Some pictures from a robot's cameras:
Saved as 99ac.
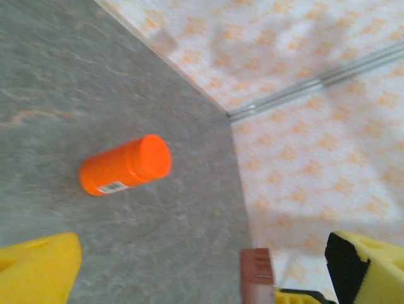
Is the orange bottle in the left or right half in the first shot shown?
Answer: left
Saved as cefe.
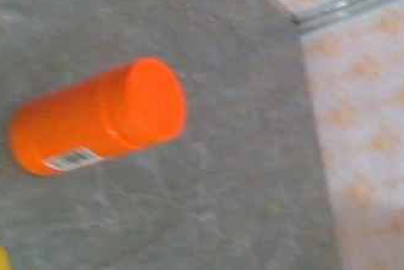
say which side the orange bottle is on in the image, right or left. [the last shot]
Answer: left
